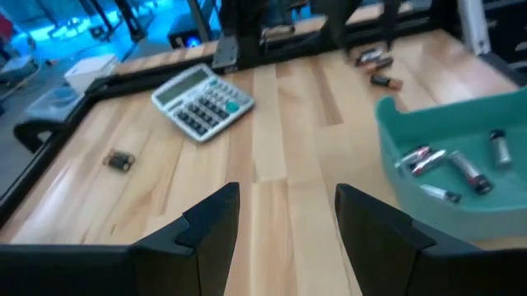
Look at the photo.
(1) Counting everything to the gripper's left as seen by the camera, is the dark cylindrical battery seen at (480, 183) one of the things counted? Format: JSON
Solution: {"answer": "no"}
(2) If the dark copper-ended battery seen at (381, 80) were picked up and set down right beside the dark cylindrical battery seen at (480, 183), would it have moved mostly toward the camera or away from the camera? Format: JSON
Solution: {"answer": "toward the camera"}
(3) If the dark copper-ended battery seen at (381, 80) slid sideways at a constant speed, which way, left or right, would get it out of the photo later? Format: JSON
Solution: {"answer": "left"}
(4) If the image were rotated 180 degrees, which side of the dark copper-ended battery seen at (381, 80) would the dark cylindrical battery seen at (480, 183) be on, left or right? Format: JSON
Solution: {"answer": "left"}
